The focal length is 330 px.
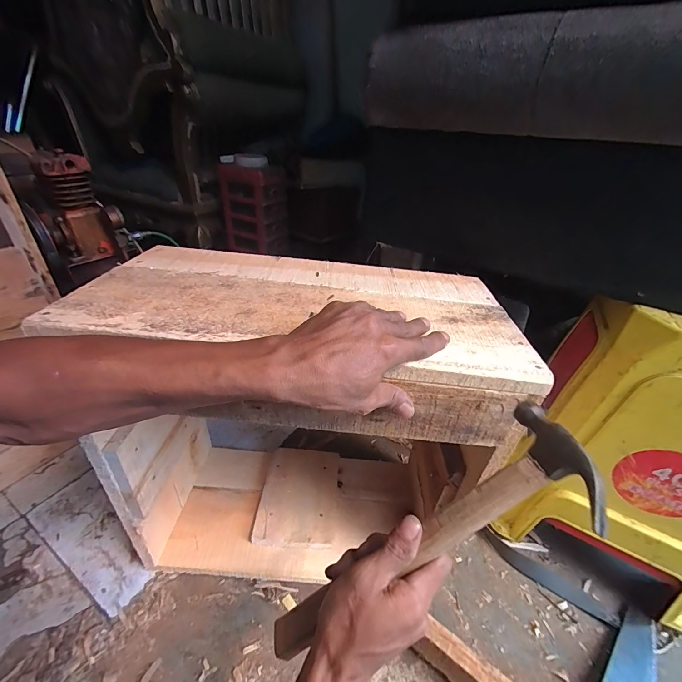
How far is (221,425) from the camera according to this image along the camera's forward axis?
79.1cm

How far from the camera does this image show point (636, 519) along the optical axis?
0.505 meters

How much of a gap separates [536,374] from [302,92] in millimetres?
1271

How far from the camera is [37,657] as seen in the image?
0.470 metres

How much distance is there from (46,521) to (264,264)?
25.01 inches

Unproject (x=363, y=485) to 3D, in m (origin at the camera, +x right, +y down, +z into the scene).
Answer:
(0.048, 0.307, 0.700)

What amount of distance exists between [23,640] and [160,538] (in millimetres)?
203

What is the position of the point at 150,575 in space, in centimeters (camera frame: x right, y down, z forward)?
(-32.1, 39.6, 55.5)

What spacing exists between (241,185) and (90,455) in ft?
2.833

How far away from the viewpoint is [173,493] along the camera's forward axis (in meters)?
0.565

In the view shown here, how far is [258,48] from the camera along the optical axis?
96.3cm

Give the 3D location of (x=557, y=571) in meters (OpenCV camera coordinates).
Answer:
(0.392, 0.416, 0.593)

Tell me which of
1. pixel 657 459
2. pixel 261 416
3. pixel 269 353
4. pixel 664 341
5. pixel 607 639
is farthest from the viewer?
pixel 607 639

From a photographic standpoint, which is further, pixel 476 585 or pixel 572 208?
pixel 476 585

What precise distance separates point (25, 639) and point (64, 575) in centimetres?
7.9

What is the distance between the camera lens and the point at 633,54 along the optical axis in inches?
14.36

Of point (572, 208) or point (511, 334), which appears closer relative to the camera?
point (511, 334)

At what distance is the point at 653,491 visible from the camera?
48.2 centimetres

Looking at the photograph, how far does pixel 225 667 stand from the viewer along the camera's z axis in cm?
47.3

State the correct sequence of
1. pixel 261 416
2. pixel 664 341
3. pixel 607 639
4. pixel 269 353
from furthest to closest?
pixel 607 639
pixel 664 341
pixel 261 416
pixel 269 353

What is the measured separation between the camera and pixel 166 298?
1.157ft

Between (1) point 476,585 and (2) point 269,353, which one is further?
(1) point 476,585

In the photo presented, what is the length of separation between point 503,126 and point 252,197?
2.449ft
